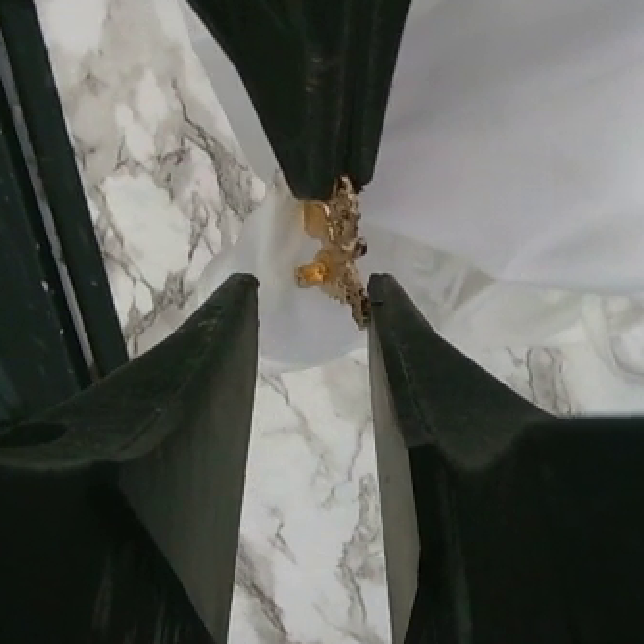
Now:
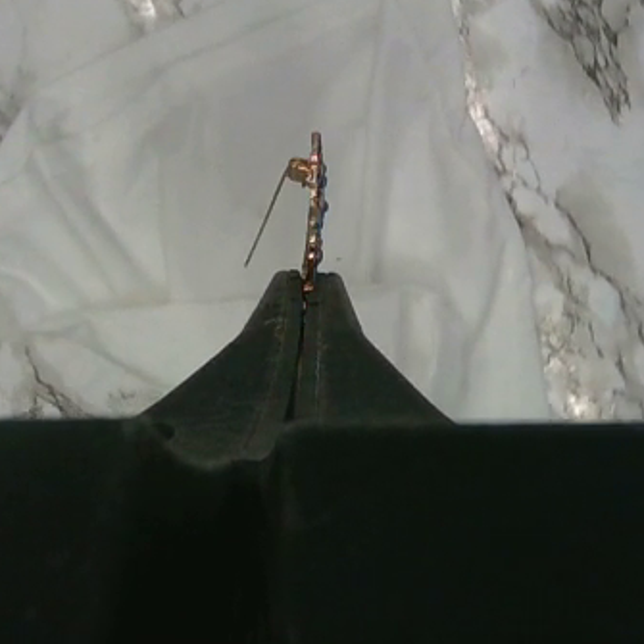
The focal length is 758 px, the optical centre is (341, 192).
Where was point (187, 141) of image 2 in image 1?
out of view
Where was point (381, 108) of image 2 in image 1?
out of view
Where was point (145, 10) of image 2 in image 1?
out of view
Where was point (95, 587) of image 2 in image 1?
on the gripper
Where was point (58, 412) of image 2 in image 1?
[208, 158]
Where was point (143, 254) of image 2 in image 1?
out of view
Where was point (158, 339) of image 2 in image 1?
hidden
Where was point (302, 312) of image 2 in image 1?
on the gripper
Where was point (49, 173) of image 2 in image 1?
out of view
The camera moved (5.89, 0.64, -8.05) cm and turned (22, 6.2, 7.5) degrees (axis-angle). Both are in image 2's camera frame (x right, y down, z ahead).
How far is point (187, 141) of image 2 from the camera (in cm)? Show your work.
Match in image 1: out of view, so can't triangulate
Estimated depth ≈ 37.8 cm
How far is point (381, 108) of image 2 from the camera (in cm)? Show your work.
Match in image 1: out of view, so can't triangulate
Estimated depth ≈ 36.2 cm
